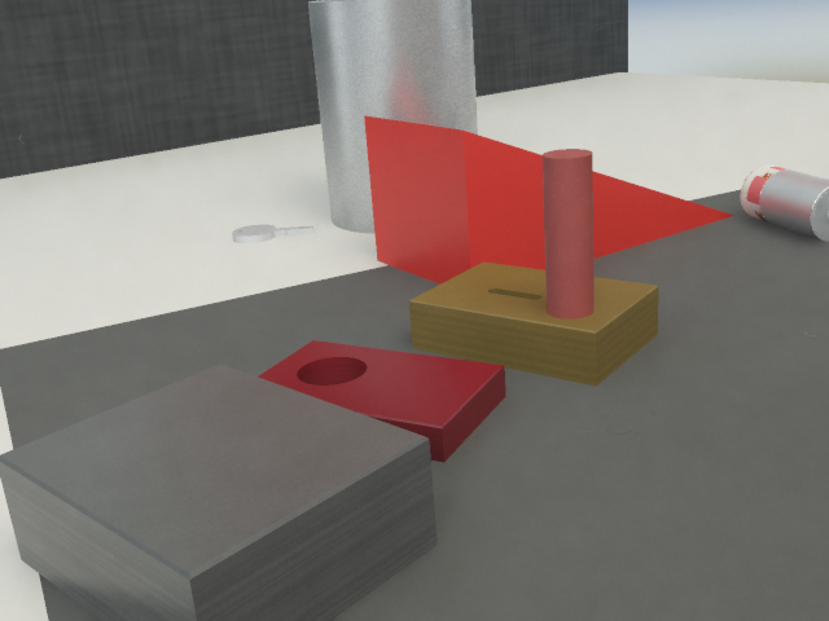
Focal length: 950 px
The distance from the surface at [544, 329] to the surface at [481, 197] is 9cm.
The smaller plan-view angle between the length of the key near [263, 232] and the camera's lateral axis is 1 degree.
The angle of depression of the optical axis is 20 degrees.
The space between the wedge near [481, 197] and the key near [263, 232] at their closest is 7cm.
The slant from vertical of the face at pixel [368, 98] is 0 degrees.
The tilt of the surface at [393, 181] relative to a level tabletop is 90 degrees.
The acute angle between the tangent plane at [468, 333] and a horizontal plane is 90 degrees.
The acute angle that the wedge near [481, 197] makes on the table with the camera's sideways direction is 35 degrees.
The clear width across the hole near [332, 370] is 2cm.
